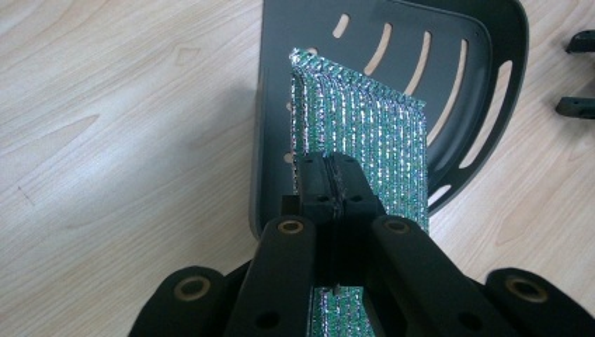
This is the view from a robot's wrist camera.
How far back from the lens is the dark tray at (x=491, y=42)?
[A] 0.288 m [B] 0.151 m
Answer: A
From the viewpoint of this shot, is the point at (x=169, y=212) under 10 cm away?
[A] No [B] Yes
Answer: A
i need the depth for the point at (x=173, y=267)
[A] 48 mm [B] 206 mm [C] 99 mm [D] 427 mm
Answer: B
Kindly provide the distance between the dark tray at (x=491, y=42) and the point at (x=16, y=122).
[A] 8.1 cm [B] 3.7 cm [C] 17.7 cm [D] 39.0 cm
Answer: D
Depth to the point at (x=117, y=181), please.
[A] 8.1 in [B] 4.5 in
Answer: A
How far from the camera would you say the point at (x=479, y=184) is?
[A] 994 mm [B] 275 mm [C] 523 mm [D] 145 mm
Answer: B
